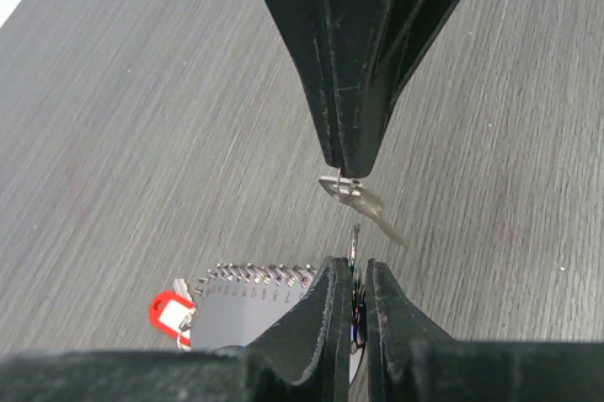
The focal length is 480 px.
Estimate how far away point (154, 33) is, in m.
0.439
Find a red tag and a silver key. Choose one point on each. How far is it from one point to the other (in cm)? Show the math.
Red tag: at (172, 310), depth ≈ 28.6 cm
Silver key: at (349, 191), depth ≈ 17.4 cm
Gap across the image ≈ 12.8 cm
Depth gap = 28.6 - 17.4 = 11.2 cm
Distance = √(gap across the image² + depth gap²) = √(12.8² + 11.2²) = 17.0 cm
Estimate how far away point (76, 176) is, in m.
0.381
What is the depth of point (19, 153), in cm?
42.4
